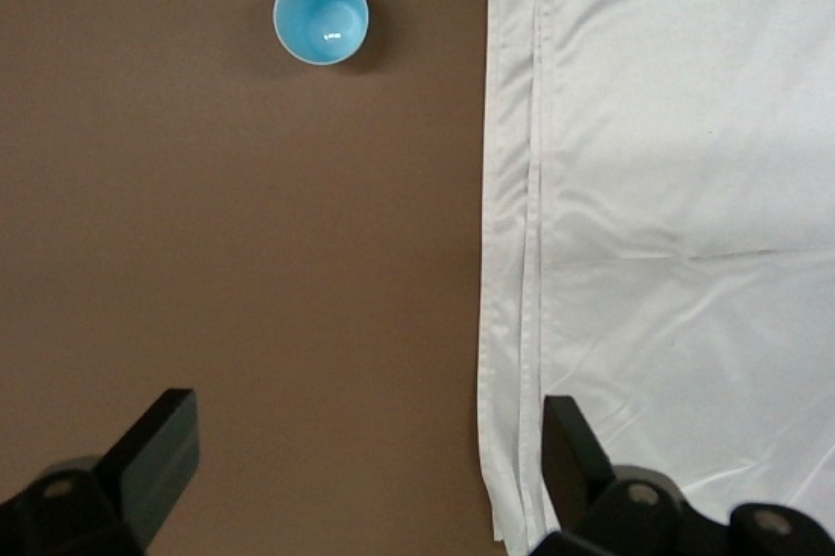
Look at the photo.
**State the gripper-frame displacement from the fingertips to the blue cup at x=320, y=12. I need it in centimetres.**
Left: 7 centimetres, up: 20 centimetres, forward: 39 centimetres.

